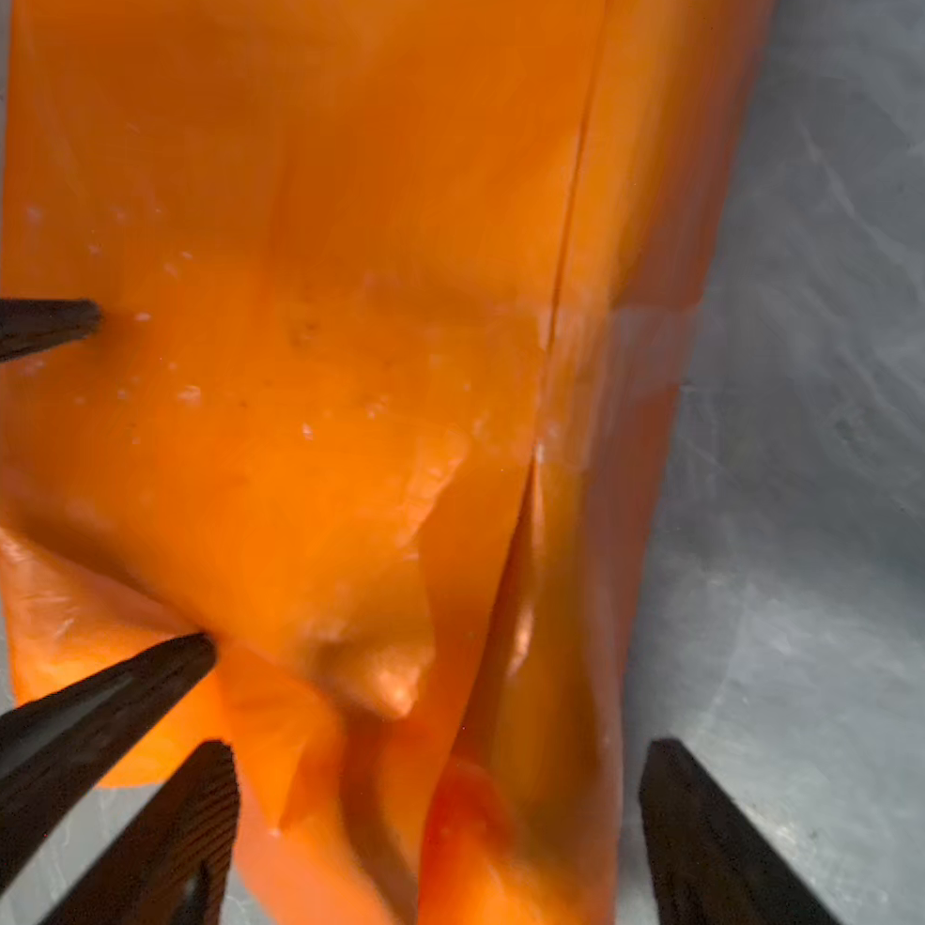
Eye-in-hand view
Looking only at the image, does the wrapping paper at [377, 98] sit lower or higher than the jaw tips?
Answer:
Higher.
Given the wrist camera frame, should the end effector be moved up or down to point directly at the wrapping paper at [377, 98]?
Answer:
Up.
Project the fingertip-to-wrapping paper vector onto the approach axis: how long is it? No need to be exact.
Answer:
50 mm.
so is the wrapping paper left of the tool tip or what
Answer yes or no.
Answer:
Yes.
